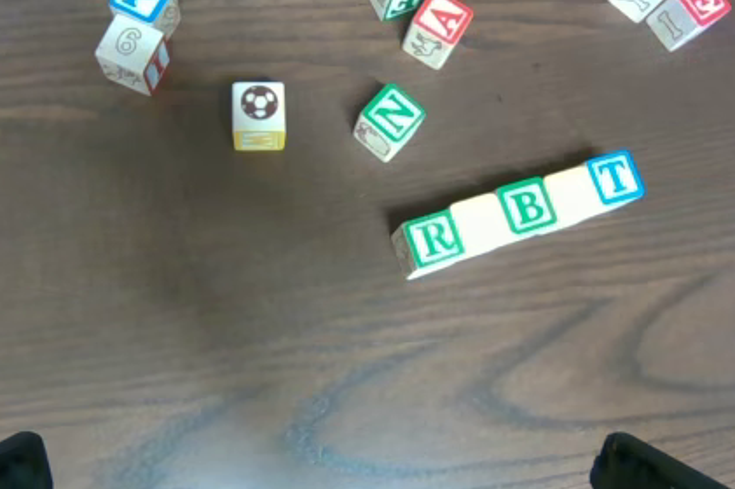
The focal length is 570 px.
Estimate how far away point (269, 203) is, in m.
0.34
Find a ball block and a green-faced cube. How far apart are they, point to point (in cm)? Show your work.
Ball block: pixel (131, 53), depth ≈ 32.3 cm
Green-faced cube: pixel (426, 241), depth ≈ 31.9 cm
Offset across the image ≈ 19.9 cm
Depth offset = 32.3 − 31.9 = 0.4 cm
Distance = √(offset across the image² + depth offset²) = √(19.9² + 0.4²) = 19.9 cm
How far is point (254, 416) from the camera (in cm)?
32.1
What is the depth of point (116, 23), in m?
0.33
